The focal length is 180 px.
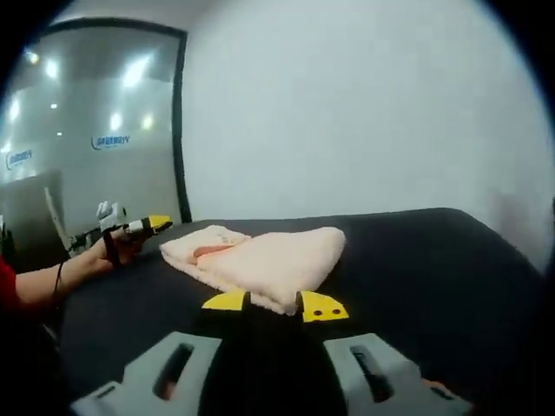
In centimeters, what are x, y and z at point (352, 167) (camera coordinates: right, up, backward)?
(22.6, 12.1, -51.8)

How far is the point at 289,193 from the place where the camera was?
0.655 meters

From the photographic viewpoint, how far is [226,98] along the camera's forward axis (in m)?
0.735

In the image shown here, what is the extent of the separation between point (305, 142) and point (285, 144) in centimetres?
7.7

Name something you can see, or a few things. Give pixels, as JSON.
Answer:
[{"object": "black tabletop", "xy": [435, 260]}]

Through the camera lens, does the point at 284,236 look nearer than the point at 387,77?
Yes

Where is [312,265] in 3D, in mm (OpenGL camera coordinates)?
(40, -64, -197)

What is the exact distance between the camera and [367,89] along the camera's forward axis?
1.409 ft

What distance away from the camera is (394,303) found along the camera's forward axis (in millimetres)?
122

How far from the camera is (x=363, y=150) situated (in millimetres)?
487

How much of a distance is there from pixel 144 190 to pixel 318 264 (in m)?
1.017

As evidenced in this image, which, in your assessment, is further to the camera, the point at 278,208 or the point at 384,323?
the point at 278,208

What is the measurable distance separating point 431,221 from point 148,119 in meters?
1.336

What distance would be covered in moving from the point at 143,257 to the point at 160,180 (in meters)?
0.716

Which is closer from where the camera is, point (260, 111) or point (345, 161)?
point (345, 161)

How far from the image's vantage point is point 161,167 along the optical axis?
916 mm

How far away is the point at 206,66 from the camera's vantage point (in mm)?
781

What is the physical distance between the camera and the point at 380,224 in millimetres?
364
